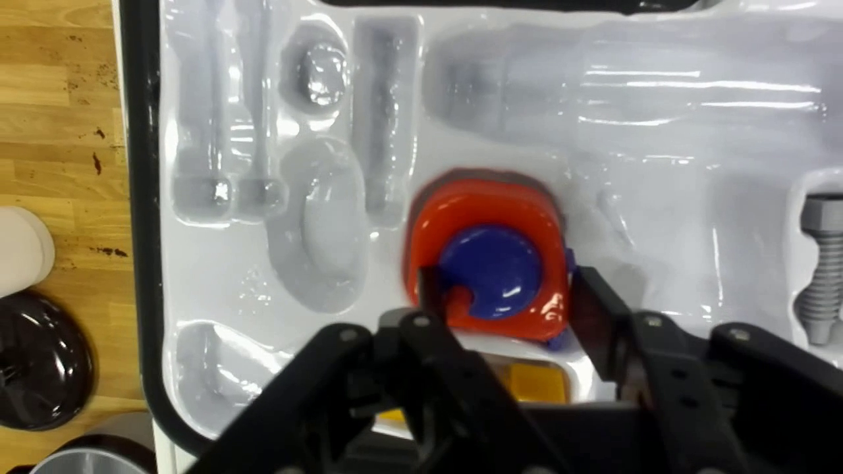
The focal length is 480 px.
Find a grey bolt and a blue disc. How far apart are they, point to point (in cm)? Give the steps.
Grey bolt: pixel (820, 297), depth ≈ 16.6 cm
Blue disc: pixel (490, 261), depth ≈ 15.7 cm
Difference in the image plane ≈ 11.5 cm
Depth difference = 16.6 - 15.7 = 0.9 cm
Straight-line distance = √(difference in the image plane² + depth difference²) = √(11.5² + 0.9²) = 11.5 cm
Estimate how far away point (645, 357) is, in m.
0.102
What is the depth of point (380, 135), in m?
0.181
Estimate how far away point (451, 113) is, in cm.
17.5
